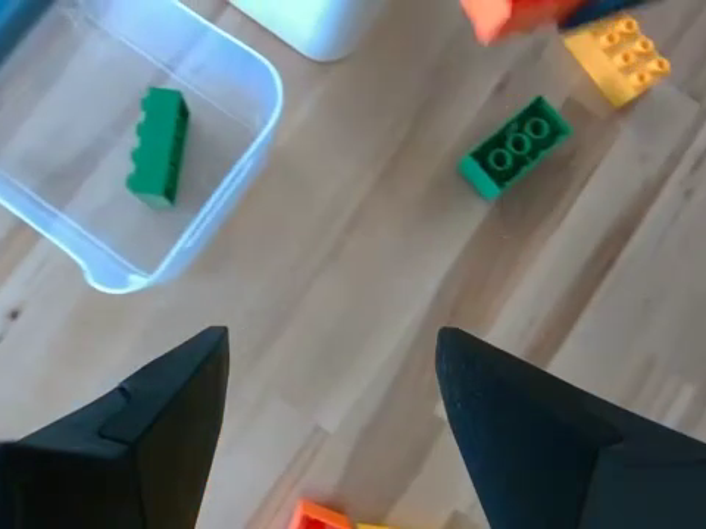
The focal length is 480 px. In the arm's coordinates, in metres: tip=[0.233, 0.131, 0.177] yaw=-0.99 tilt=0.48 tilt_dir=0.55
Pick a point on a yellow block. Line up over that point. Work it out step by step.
Yellow block: pixel (619, 58)
Going straight down, the gripper lands at: (310, 340)
Error right in the image ≈ 0.200 m
Error up in the image ≈ 0.180 m
Image right, in the arm's axes = (cos(yaw), sin(yaw)) = (cos(-0.99), sin(-0.99)) = (0.549, -0.836)
Image up, in the arm's axes = (-sin(yaw), cos(yaw)) = (0.836, 0.549)
Move = error right × image right + error up × image up = 0.200 × (0.549, -0.836) + 0.180 × (0.836, 0.549) = (0.260, -0.068) m
Target = tip + move = (0.233, 0.131) + (0.260, -0.068) = (0.493, 0.063) m
Distance to move = √(0.260² + (-0.068)²) = 0.269 m
Already lined up (within 0.02 m)? 0.269 ≥ 0.02, so no
